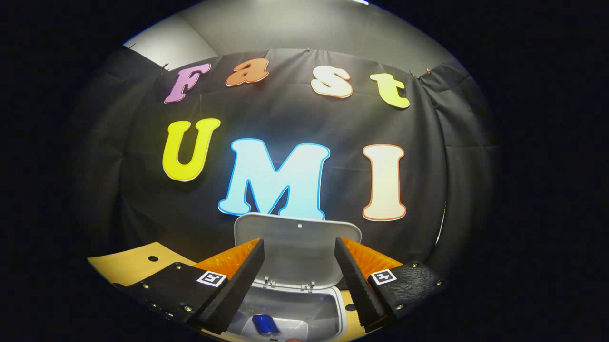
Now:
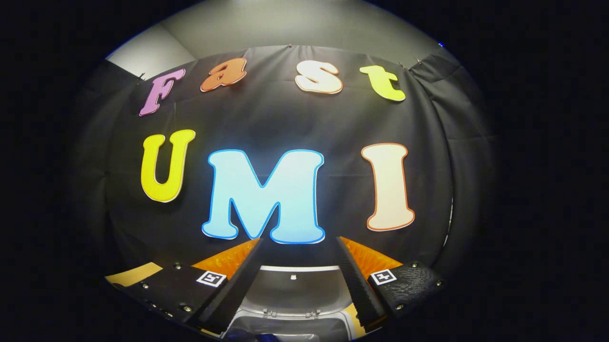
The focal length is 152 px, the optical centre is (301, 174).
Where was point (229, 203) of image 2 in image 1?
[246, 183]
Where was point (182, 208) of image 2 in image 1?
[201, 187]
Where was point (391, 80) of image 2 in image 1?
[398, 88]
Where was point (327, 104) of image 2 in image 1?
[337, 107]
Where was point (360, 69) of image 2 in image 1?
[371, 76]
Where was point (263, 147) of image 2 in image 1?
[279, 139]
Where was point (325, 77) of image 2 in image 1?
[337, 82]
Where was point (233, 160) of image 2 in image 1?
[253, 148]
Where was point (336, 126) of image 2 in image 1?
[343, 126]
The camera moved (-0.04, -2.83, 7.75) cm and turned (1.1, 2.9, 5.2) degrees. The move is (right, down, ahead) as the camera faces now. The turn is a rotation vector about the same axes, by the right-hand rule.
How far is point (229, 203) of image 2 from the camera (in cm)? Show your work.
Same point in image 1: (246, 183)
Lens distortion: too large to triangulate
Depth ≈ 37.4 cm
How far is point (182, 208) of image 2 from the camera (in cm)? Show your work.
Same point in image 1: (201, 187)
Lens distortion: too large to triangulate
Depth ≈ 35.9 cm
